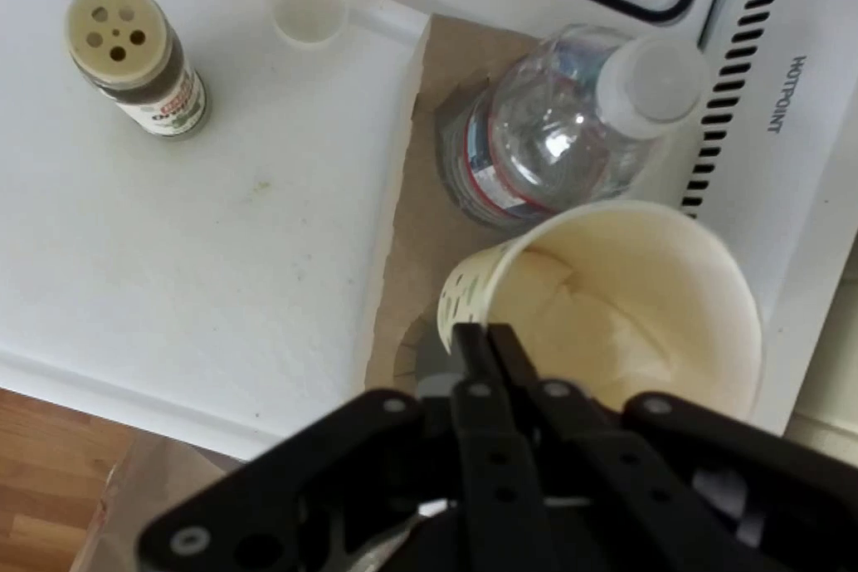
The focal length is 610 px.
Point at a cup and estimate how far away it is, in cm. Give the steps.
Location: (319, 26)
Edges: (275, 24), (346, 24)
Span in pixels = 346 - 275 = 71 px
Real span ≈ 4.0 cm
Depth = focal length · real span / span in pixels = 610 · 4.0 / 71 = 34.4 cm
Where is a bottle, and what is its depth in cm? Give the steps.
Location: (548, 146)
Edges: (523, 58), (626, 189)
Span in pixels = √((626 - 523)² + (189 - 58)²) = 167 px
Real span ≈ 6.0 cm
Depth = focal length · real span / span in pixels = 610 · 6.0 / 167 = 21.9 cm
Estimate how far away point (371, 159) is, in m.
0.357
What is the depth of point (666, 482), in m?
0.091
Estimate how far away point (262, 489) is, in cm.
9.6
